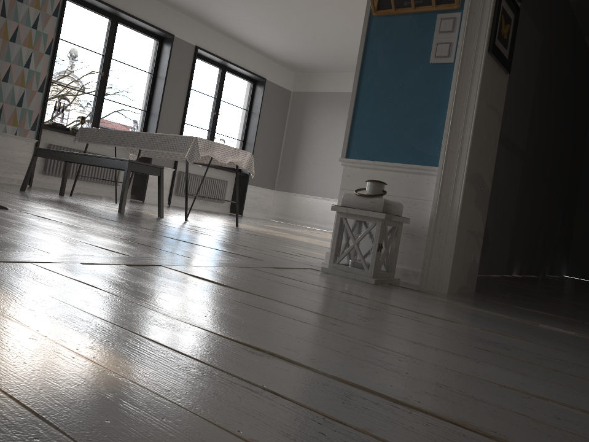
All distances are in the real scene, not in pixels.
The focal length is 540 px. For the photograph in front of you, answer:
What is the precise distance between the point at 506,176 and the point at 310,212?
5849 millimetres

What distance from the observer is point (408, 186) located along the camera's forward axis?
2.76 meters

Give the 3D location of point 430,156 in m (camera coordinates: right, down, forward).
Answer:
(0.68, -0.32, 2.71)

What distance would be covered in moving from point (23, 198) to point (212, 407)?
411 cm

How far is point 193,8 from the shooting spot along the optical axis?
796cm

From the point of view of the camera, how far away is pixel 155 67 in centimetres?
830

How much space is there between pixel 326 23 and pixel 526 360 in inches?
278

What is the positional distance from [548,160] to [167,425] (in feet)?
20.0

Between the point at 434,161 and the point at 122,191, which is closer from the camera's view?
the point at 434,161

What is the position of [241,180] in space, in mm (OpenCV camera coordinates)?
(-1006, -759, 10195)

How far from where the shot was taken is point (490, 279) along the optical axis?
14.0 ft

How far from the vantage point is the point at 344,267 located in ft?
8.41

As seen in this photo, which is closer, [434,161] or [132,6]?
[434,161]

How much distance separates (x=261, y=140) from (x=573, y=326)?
8542 millimetres

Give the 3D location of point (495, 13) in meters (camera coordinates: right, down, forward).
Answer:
(0.97, -1.00, 2.57)

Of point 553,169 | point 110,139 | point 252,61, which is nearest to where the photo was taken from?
point 110,139

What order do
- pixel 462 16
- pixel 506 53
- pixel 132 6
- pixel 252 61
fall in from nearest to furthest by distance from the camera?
pixel 462 16 < pixel 506 53 < pixel 132 6 < pixel 252 61

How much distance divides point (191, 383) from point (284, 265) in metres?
1.80

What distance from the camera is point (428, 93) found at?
274 cm

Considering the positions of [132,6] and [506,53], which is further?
[132,6]

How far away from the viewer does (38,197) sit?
4805mm

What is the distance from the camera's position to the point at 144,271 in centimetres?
175

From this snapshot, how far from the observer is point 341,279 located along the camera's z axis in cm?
245
